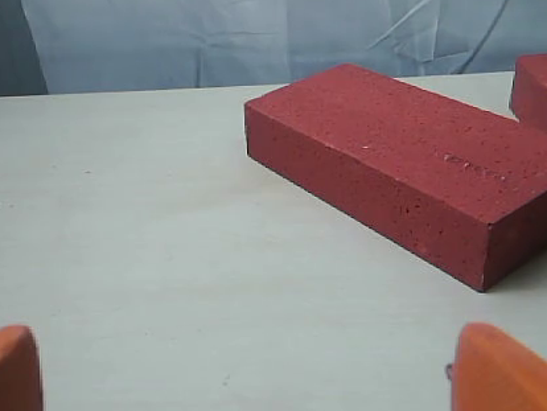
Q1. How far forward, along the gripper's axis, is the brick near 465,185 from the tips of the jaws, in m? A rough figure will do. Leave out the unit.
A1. 0.28

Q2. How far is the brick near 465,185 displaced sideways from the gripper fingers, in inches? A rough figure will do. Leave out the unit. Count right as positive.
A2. 5

